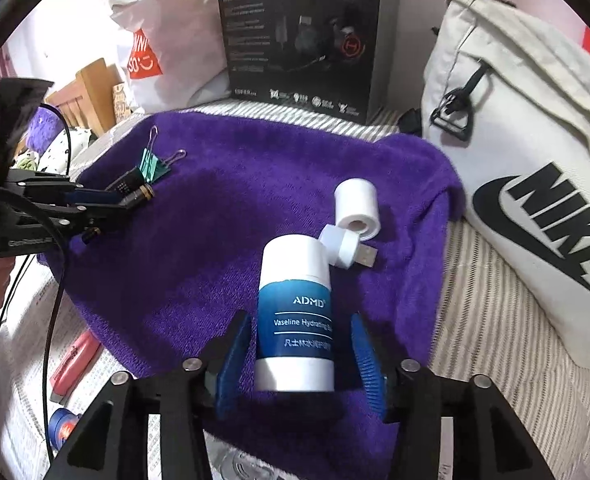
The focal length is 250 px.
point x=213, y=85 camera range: 32cm
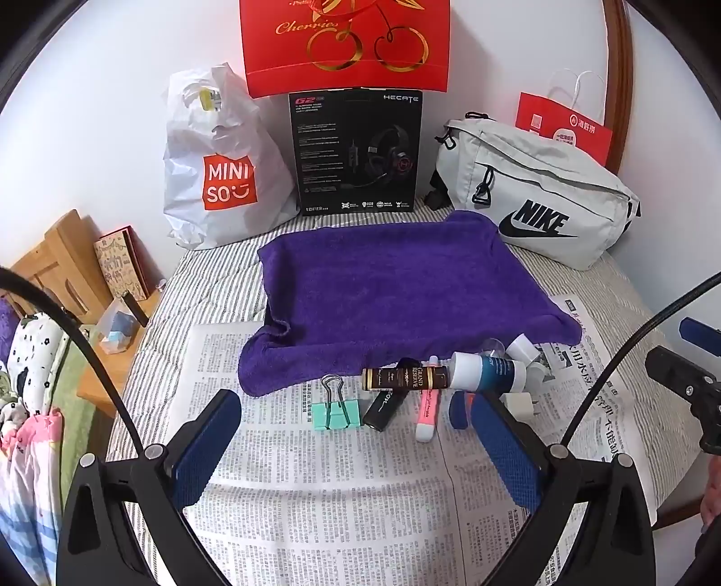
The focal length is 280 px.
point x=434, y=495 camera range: 19cm
